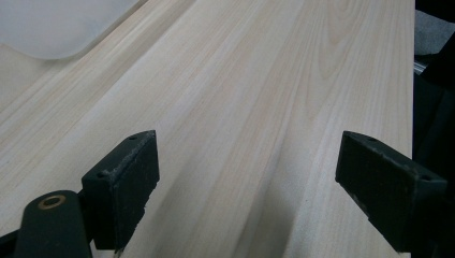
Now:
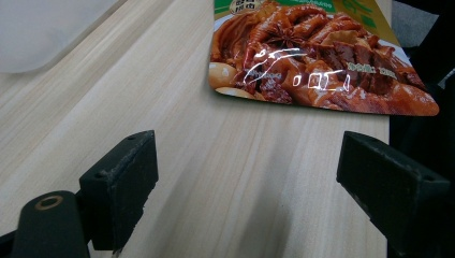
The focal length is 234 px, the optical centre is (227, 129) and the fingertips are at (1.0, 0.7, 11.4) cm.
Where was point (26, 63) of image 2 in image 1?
[60, 51]
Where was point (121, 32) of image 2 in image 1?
[150, 25]
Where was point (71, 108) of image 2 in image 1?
[101, 95]
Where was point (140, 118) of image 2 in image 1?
[167, 108]
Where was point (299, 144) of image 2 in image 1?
[323, 142]
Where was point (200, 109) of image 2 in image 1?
[226, 102]
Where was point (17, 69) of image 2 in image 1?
[51, 56]
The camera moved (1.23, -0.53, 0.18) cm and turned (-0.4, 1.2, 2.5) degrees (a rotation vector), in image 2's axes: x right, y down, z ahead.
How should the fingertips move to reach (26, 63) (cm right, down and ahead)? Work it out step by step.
Same point in image 1: (60, 51)
Lens distortion: small
With the camera's turn undone = (60, 51) rotated by (0.4, -1.2, -2.5) degrees = (49, 56)
Disparity in x = 49 - 26 = 23 px
Pixels from centre = 49 - 227 = -178 px
Depth = (focal length * move right - pixels from centre * move ahead) / disparity = (234 * 1.23 - (-178) * 0.18) / 23 = (287.82 - (-32.04)) / 23 = 319.86 / 23 = 13.9 cm
Right of the camera ≈ -12.1 cm
Down from the camera ≈ -3.9 cm
Offset = (right, down, depth) - fingertips = (-12.1, -3.9, 13.9) - (1.0, 0.7, 11.4) = (-13.1, -4.6, 2.5) cm
Would closing now pinch that exact spot? no
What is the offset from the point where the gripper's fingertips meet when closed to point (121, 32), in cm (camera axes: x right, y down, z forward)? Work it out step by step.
Same point in image 1: (150, 25)
Lens distortion: small
With the camera's turn undone = (150, 25) rotated by (0.4, -1.2, -2.5) degrees = (140, 26)
Disparity in x = 140 - 121 = 19 px
Pixels from centre = 140 - 227 = -87 px
Depth = (focal length * move right - pixels from centre * move ahead) / disparity = (234 * 1.23 - (-87) * 0.18) / 19 = (287.82 - (-15.66)) / 19 = 303.48 / 19 = 16.0 cm
Right of the camera = (x - centre x) * depth / focal length = (121 - 227) * 16.0 / 234 = -7.2 cm
Down from the camera = (y - centre y) * depth / focal length = (32 - 129) * 16.0 / 234 = -6.6 cm
Offset = (right, down, depth) - fingertips = (-7.2, -6.6, 16.0) - (1.0, 0.7, 11.4) = (-8.2, -7.3, 4.6) cm
Would closing now pinch that exact spot? no
